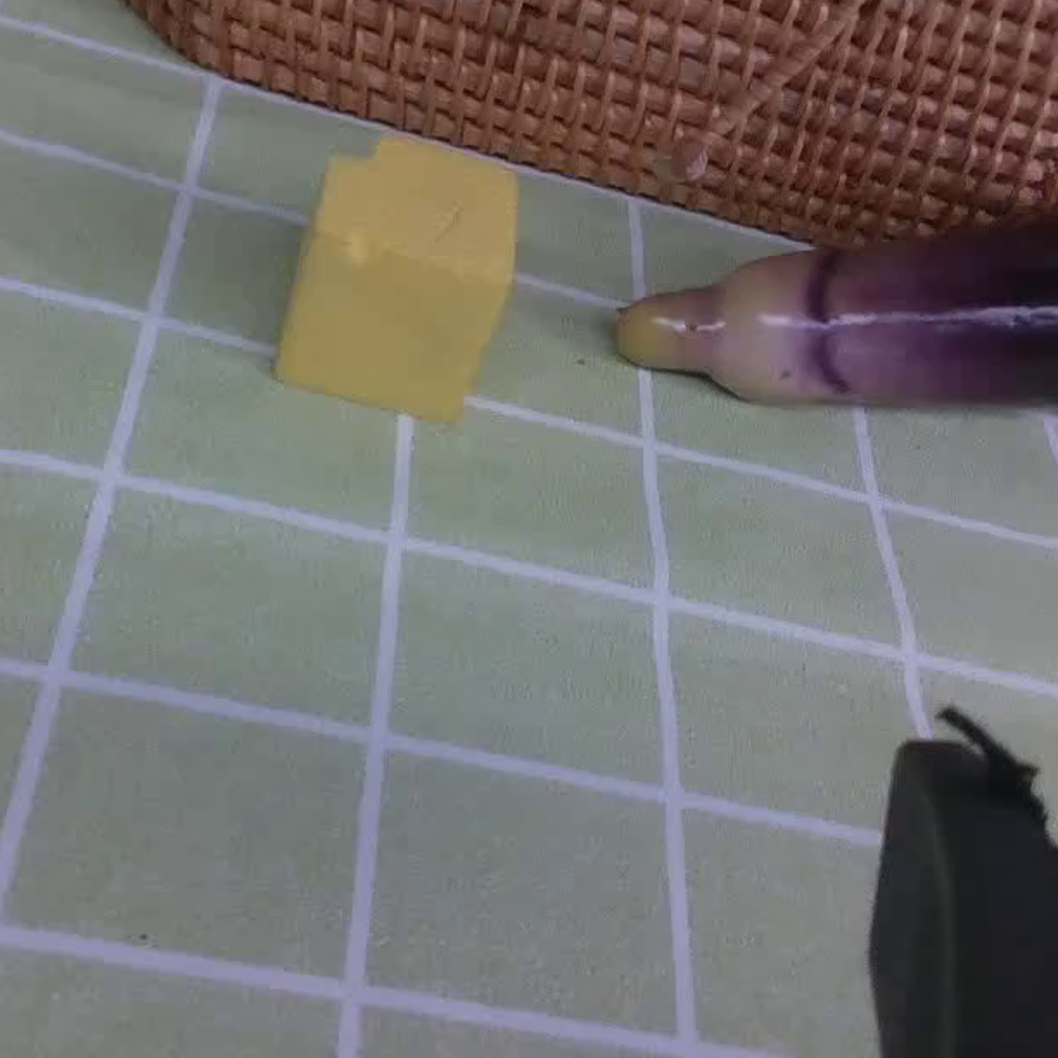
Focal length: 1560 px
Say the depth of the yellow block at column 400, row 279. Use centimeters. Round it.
It's about 26 cm away.

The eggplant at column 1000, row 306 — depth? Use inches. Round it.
About 12 in from the camera.

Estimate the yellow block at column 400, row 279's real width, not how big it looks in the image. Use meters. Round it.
Best guess: 0.04 m.

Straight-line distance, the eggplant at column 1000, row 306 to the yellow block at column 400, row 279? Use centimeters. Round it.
12 cm

